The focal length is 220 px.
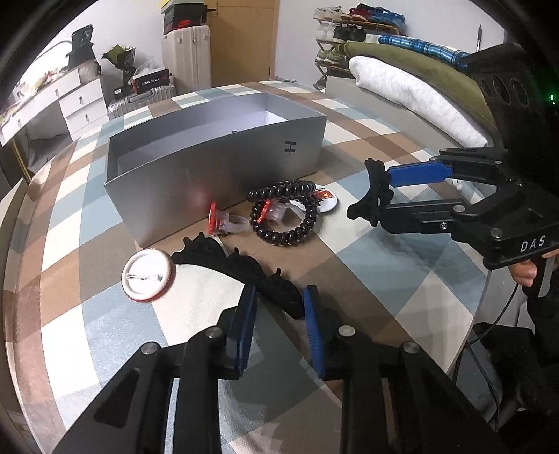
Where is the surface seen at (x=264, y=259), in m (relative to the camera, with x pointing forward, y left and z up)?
(0.146, 0.010, -0.014)

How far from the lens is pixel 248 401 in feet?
0.293

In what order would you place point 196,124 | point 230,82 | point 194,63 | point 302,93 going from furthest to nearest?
point 230,82, point 194,63, point 302,93, point 196,124

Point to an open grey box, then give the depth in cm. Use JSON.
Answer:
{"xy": [217, 168], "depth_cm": 13.8}

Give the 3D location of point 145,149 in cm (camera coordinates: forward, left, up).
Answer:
(17.1, 13.4, 9.0)

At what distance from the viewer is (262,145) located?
0.482ft

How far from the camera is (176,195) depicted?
133 millimetres

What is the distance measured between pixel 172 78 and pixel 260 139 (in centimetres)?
157.4

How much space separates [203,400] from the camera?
4.5cm

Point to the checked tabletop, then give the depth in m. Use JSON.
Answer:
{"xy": [384, 272], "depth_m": 0.145}

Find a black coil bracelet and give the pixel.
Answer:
(287, 217)

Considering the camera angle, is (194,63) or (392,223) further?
(194,63)

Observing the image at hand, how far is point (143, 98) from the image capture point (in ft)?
2.982

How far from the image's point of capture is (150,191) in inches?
4.67

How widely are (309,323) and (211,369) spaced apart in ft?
0.162

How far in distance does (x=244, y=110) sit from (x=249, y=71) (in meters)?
2.276

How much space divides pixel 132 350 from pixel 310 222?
0.150 meters

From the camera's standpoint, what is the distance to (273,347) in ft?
0.362

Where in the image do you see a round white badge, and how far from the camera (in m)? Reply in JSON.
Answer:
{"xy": [149, 274], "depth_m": 0.127}

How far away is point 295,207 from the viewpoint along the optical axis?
0.164 meters

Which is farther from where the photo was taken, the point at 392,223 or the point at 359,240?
the point at 359,240
